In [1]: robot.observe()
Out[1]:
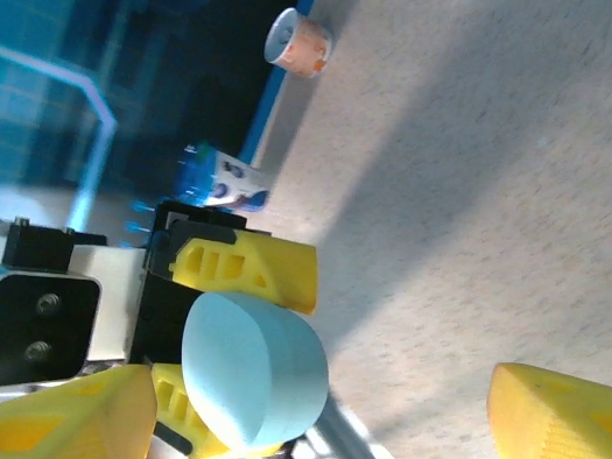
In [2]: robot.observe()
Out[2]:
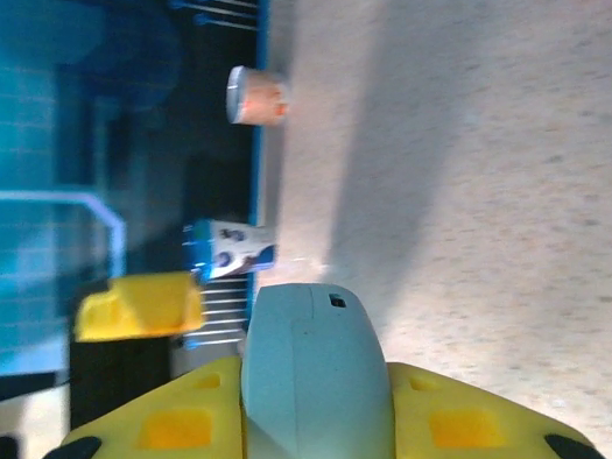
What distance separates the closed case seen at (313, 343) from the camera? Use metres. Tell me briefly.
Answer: In this image, the depth of the closed case seen at (313, 343) is roughly 0.078 metres.
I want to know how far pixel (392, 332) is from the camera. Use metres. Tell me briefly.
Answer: In camera coordinates, pixel (392, 332) has a depth of 0.379 metres.
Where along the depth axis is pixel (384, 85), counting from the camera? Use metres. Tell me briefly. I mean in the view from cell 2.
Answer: The depth of pixel (384, 85) is 0.390 metres.
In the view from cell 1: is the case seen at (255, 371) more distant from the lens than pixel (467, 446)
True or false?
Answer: False
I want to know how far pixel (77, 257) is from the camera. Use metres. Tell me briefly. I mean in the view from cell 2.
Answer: Looking through the camera, pixel (77, 257) is about 0.703 metres away.
